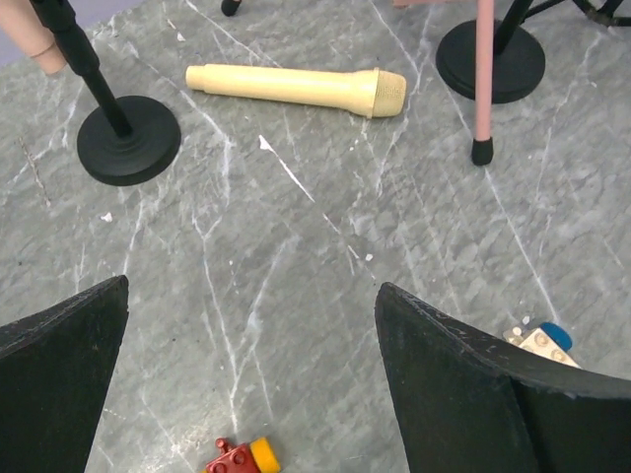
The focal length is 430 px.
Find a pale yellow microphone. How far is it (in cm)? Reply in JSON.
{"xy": [366, 93], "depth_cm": 42.1}
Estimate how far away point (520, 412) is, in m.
0.065
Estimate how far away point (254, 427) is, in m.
0.342
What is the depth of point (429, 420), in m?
0.100
